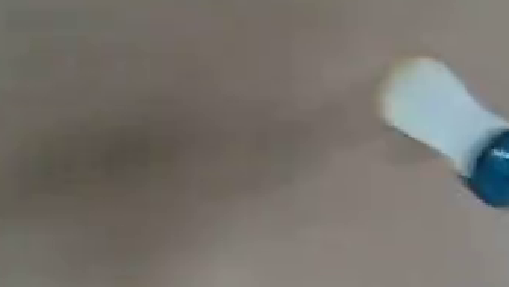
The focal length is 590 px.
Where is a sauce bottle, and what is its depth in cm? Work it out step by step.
Pixel: (437, 119)
Endpoints: (450, 162), (491, 112)
Size in pixels = √((491 − 450)² + (162 − 112)²) = 65 px
Physical size ≈ 4.9 cm
Depth = focal length × physical size / size in pixels = 590 × 4.9 / 65 = 44.5 cm
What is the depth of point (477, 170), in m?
0.426
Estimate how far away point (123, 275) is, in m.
0.570
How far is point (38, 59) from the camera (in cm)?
44.4
